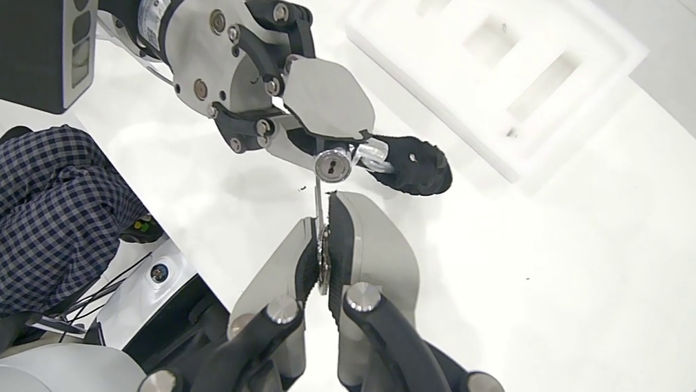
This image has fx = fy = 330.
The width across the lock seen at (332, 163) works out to 18mm.
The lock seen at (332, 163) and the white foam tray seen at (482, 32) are 359mm apart.
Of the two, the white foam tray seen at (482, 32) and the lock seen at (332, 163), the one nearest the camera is the lock.
